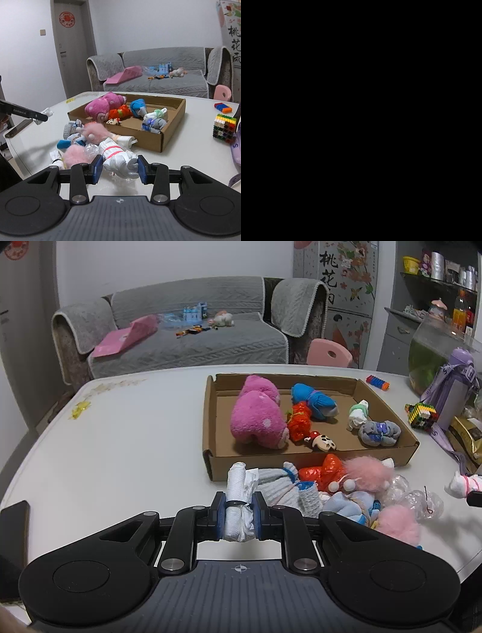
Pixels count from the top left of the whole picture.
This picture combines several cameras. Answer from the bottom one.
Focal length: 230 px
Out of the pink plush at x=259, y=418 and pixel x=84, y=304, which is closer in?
pink plush at x=259, y=418
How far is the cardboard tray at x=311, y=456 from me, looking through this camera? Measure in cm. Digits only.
26.3
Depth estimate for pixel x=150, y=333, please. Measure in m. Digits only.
1.164
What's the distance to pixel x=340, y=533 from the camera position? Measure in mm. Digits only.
77
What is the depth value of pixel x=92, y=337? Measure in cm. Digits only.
103.9
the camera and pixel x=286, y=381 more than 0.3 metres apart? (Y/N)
Y
